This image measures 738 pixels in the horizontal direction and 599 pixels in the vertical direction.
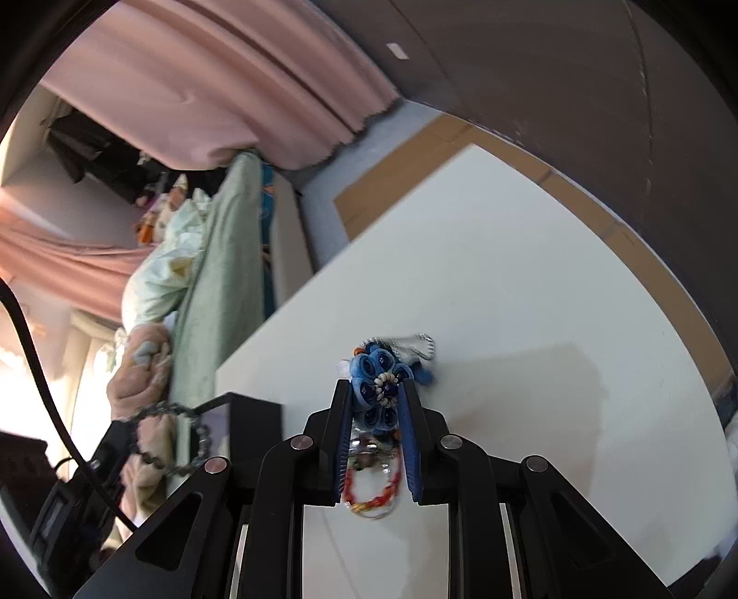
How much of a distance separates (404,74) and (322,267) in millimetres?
982

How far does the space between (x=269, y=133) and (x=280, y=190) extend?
1.176 feet

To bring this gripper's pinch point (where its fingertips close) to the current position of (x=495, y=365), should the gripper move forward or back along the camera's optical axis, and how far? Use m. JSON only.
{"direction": "forward", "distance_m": 0.020}

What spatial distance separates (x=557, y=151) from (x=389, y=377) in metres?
0.766

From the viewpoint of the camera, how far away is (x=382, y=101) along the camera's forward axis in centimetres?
118.5

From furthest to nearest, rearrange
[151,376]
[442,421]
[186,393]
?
[151,376] → [186,393] → [442,421]

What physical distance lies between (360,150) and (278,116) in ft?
1.541

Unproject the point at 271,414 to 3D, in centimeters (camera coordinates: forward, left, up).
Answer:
(23.7, 9.2, -8.8)

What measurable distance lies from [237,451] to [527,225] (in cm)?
27.1

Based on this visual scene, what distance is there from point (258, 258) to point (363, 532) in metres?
0.679

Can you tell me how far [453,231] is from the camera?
0.200 metres

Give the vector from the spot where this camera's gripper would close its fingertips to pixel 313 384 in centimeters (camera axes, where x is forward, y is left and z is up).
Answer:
(10.7, 5.2, -2.2)

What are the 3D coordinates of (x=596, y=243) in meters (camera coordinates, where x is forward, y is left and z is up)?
(0.126, -0.133, 0.044)

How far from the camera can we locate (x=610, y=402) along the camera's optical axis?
100 millimetres

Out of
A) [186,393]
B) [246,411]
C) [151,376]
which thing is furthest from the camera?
[151,376]

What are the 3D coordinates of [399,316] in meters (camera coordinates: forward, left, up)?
(0.206, -0.019, 0.001)

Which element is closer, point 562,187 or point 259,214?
point 562,187

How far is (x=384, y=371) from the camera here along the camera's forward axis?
129 millimetres

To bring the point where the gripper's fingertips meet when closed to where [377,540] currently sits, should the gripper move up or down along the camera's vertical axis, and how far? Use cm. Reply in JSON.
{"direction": "down", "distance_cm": 11.3}

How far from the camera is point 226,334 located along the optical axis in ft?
1.488

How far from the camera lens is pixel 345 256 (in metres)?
0.271

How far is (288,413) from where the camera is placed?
0.799 feet

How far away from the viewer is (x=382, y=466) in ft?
0.558

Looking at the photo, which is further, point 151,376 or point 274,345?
point 151,376

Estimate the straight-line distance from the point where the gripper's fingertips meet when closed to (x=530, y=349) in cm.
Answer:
8.8

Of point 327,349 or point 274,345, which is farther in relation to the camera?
point 274,345

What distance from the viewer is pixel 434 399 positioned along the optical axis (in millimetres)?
166
